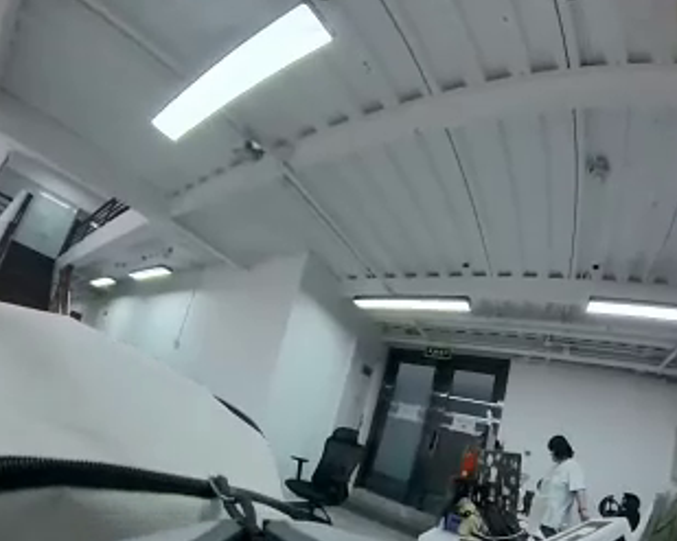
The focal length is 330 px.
Which is the closer of the two, the surface at column 198, row 296 or the surface at column 220, row 340?
surface at column 220, row 340
Range to the surface at column 270, row 250, in metres? Digits only.
3.84
Which object has the greater depth, the surface at column 474, row 112 or the surface at column 294, row 436?
surface at column 294, row 436
depth from camera for the surface at column 53, row 90
In metres, please. Digits only.
1.99
Depth of the surface at column 145, row 362 from the viewer, in metres? Digits only.
0.21
If you measured straight from the surface at column 145, row 362 to the surface at column 294, row 436 with a ruler, what would you get, in metres? Digits only.
3.48
Can you measure the surface at column 270, row 250 to the surface at column 220, row 340, in metres? Digits only.
1.21
